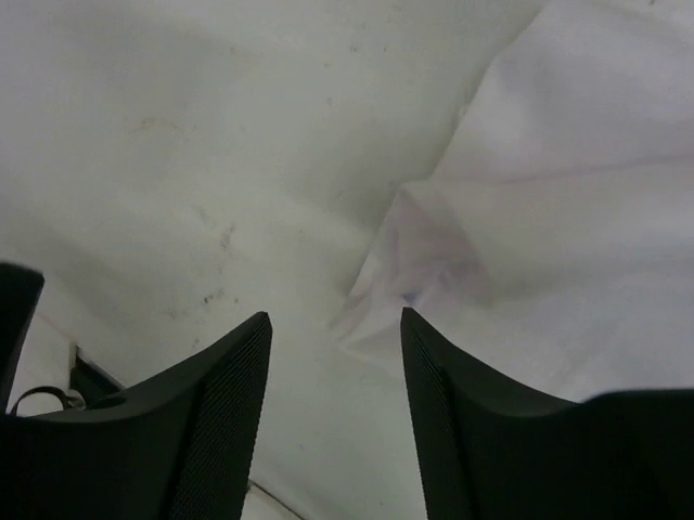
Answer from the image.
[INFO] camera distance difference the spot at pixel (58, 332) vs the spot at pixel (1, 296): 0.25 metres.
[INFO] est. distance the spot at pixel (402, 374) to the spot at pixel (492, 382): 0.14 metres.
[INFO] depth reading for the spot at pixel (407, 498): 0.24 metres.
[INFO] sensor-to-spot at pixel (162, 69) distance: 0.25 metres.
